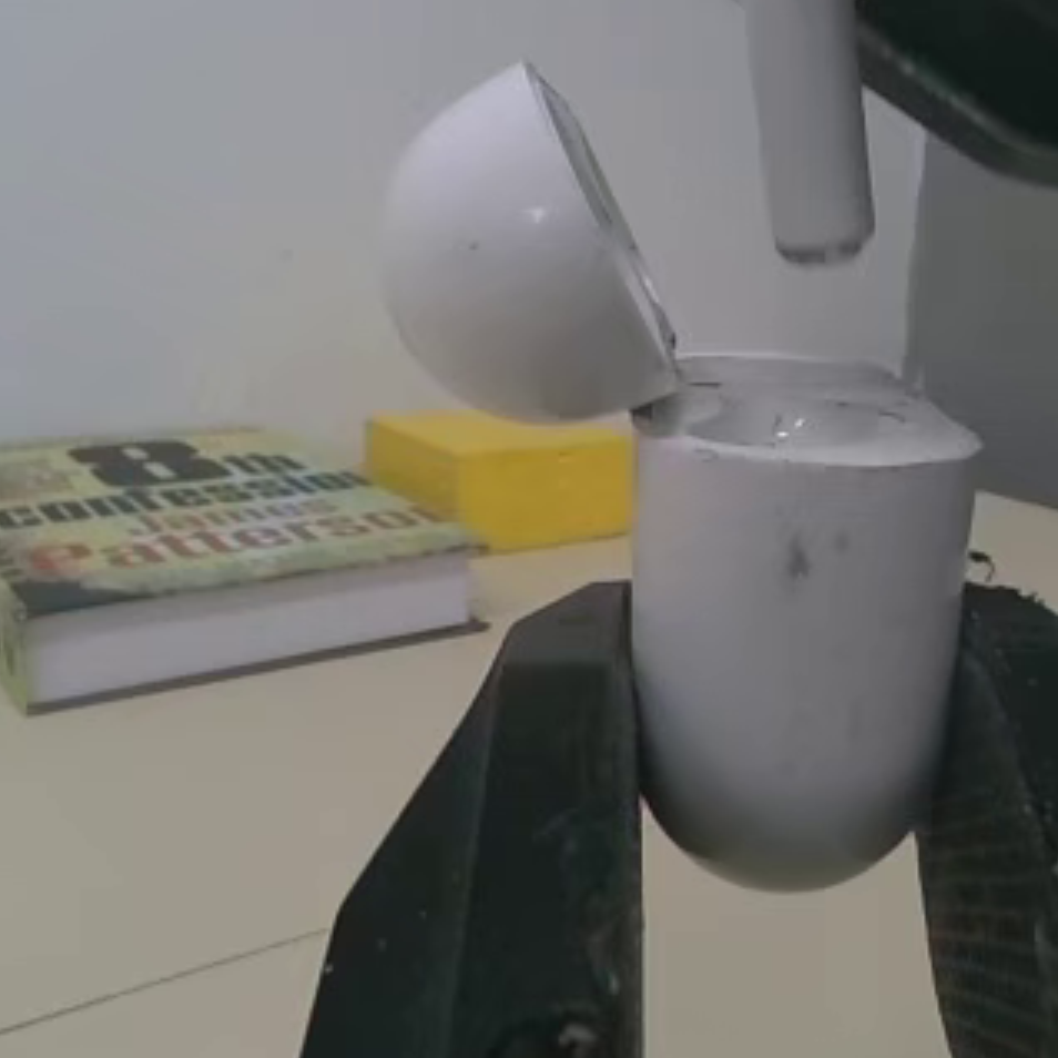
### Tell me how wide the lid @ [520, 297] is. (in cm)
1.4 centimeters

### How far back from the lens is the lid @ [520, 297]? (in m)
0.071 meters

